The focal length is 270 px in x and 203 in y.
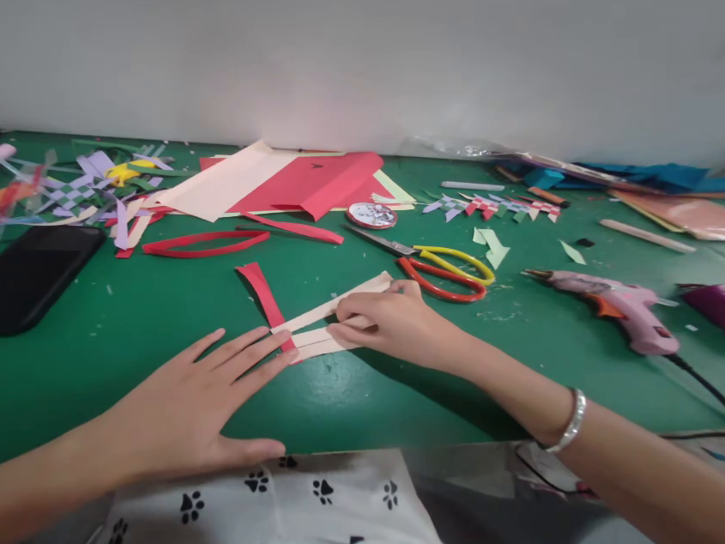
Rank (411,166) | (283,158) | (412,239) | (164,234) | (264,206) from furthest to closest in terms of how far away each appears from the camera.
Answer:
(411,166)
(283,158)
(412,239)
(264,206)
(164,234)

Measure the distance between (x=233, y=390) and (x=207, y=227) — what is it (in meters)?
0.253

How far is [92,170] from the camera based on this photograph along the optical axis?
293mm

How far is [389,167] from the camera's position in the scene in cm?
55.9

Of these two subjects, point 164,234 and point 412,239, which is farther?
point 412,239

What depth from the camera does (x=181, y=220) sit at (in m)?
0.304

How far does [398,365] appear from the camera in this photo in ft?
0.842

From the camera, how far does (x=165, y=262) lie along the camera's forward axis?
0.254 m

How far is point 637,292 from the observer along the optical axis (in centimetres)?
40.3

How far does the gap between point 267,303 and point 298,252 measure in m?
0.102

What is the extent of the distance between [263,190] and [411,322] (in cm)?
32.6

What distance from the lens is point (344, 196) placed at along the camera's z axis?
1.426 feet

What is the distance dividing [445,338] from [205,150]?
1.773ft

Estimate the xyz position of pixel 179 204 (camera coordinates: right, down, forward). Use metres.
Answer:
(-0.241, -0.121, 0.313)

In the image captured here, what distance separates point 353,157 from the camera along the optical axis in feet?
1.788

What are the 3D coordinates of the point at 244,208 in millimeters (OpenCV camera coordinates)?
(-162, -119, 350)

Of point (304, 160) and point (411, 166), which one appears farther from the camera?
point (411, 166)

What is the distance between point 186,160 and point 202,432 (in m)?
0.498

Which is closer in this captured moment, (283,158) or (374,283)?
(374,283)

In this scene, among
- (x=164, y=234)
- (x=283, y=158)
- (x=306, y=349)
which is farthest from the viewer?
(x=283, y=158)

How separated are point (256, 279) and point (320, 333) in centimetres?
9.8

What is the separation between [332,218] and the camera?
38.6cm

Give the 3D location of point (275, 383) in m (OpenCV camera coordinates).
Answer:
(-0.077, 0.133, 0.233)
